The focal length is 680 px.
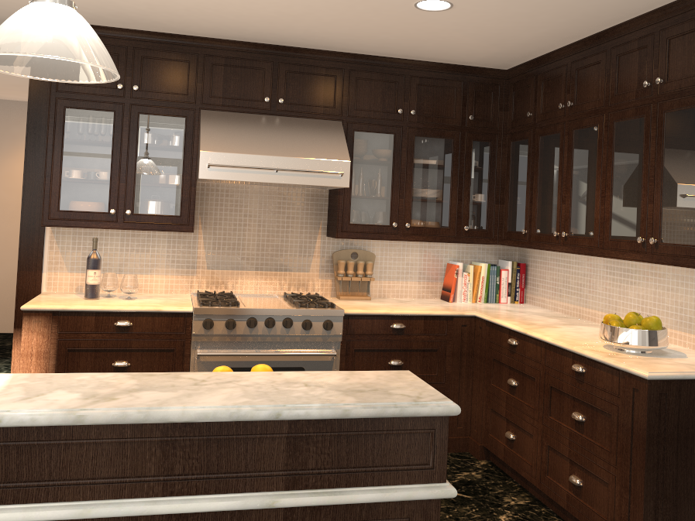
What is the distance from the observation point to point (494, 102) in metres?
4.79

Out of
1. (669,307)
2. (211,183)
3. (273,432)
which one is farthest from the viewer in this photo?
(211,183)

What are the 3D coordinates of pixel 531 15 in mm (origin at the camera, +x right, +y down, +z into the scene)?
(967, -1280, 3482)

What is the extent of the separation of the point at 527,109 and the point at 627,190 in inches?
48.5

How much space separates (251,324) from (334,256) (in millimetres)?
971

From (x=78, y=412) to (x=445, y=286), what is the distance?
3867 millimetres

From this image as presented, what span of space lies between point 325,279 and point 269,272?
0.40 metres

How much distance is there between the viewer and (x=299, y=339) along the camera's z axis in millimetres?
4221

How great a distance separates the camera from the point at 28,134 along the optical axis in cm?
434

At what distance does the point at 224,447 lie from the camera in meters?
1.48

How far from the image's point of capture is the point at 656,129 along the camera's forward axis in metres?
3.30

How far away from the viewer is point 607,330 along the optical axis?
11.0 feet

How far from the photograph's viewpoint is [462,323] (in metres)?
4.52

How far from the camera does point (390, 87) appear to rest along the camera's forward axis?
4.61 metres

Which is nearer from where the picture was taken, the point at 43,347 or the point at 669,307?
the point at 669,307

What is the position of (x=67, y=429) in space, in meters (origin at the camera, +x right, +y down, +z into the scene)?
(-0.55, 0.33, 1.39)

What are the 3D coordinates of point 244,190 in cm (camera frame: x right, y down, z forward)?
(-71, -48, 471)

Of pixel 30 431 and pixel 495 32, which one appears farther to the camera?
pixel 495 32

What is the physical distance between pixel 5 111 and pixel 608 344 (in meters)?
6.81

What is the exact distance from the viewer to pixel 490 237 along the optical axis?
487cm

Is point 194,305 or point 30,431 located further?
point 194,305

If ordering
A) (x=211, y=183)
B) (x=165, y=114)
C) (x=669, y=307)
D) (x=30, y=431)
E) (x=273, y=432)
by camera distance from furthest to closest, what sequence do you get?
(x=211, y=183), (x=165, y=114), (x=669, y=307), (x=273, y=432), (x=30, y=431)

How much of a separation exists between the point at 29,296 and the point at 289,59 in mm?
2269
